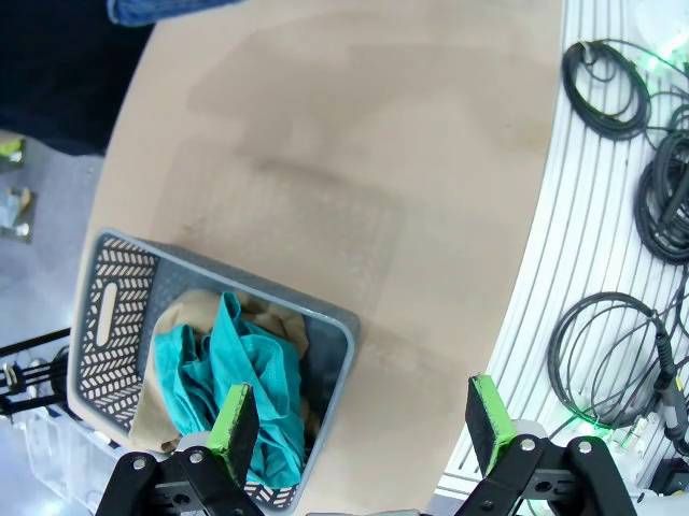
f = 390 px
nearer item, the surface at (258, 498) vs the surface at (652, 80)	The surface at (258, 498).
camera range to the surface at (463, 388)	17 inches.
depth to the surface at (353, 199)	18 inches.
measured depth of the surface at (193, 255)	17 inches.
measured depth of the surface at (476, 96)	17 inches.
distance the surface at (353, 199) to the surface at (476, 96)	8 inches.
